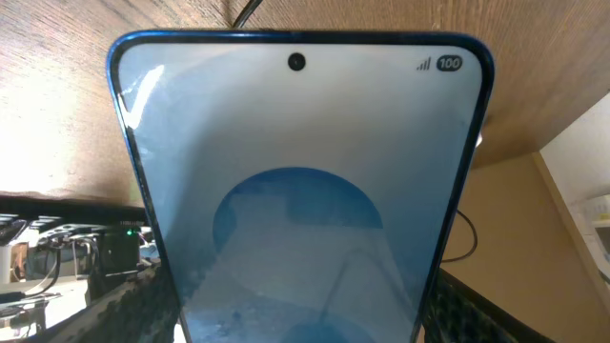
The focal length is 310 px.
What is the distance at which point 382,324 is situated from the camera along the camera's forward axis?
0.094m

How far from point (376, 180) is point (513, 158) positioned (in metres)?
0.869

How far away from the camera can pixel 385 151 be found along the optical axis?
68mm

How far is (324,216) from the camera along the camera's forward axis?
77mm

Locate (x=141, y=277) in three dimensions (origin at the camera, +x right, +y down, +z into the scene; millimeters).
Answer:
(-44, 28, 81)

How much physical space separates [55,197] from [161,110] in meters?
0.432

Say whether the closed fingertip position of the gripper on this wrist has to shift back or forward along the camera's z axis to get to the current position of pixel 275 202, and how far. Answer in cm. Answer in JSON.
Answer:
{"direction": "back", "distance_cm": 2.0}

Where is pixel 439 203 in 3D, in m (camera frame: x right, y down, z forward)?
(0.032, 0.007, 0.073)

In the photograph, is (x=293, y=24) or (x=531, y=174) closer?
(x=293, y=24)

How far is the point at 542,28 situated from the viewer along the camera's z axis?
0.859 ft

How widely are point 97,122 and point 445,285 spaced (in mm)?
282

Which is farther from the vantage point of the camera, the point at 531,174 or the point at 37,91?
the point at 531,174

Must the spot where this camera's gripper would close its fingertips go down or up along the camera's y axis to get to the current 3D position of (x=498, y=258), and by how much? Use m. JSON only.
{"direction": "down", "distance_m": 0.174}

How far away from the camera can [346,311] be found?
0.092 metres

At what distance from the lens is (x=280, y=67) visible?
0.197 ft

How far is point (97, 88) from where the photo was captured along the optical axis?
0.216 metres

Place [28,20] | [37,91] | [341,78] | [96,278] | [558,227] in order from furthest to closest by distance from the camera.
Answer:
[558,227] → [96,278] → [37,91] → [28,20] → [341,78]

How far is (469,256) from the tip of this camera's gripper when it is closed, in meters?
0.796

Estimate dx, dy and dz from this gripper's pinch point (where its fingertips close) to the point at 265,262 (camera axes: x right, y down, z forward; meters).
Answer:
(-0.010, -0.009, -0.011)

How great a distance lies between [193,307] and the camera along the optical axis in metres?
0.093

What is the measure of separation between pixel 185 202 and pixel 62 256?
0.510m

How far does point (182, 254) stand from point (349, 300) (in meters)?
0.049

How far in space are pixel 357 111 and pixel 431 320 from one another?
65 mm

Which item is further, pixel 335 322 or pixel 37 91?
pixel 37 91

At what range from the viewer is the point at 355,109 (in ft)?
0.209

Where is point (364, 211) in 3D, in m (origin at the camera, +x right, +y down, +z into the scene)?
(0.014, 0.009, 0.075)

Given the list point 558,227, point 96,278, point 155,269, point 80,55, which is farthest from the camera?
point 558,227
